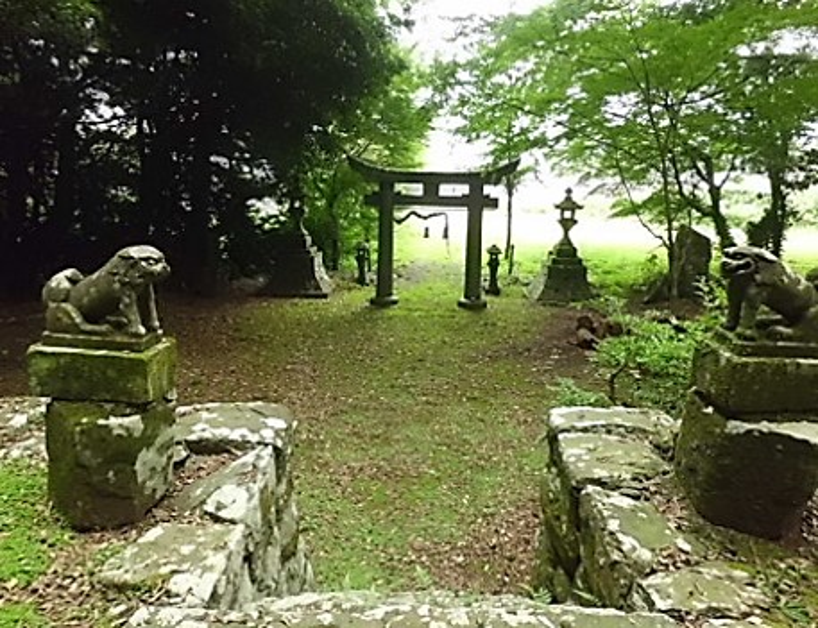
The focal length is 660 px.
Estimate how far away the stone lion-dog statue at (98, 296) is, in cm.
205.7
